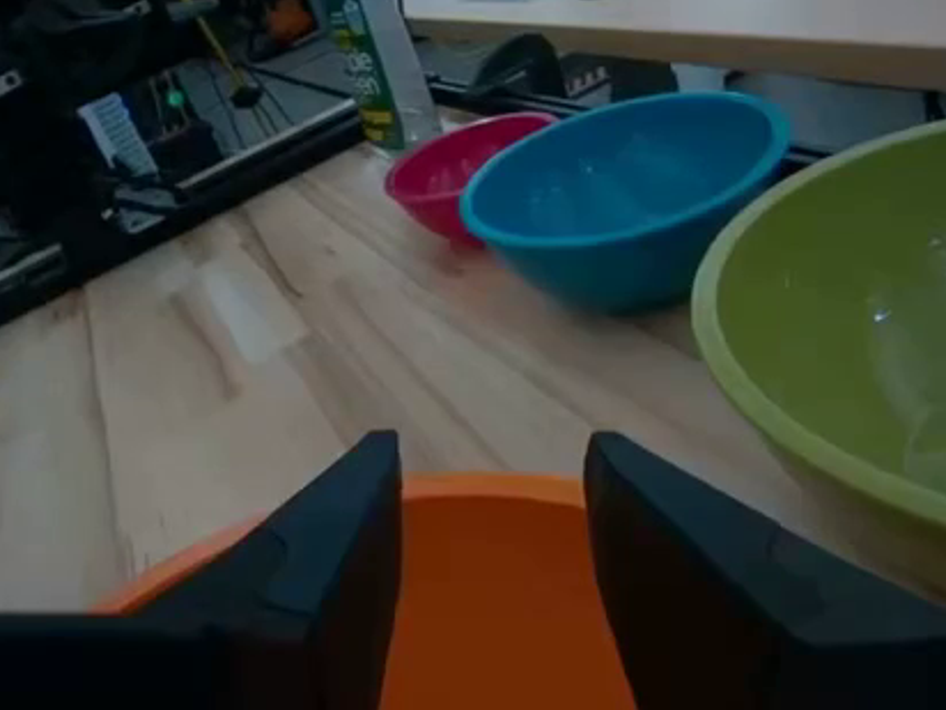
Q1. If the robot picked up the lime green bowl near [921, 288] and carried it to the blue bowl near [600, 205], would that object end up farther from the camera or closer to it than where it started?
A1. Farther.

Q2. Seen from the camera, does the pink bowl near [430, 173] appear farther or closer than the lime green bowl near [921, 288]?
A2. Farther.

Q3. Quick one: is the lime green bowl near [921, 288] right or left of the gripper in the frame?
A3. Right.

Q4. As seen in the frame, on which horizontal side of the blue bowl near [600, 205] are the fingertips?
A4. Left.

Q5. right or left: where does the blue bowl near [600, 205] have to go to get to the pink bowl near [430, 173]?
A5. Left.

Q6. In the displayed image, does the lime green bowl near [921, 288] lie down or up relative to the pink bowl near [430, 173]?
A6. Down.

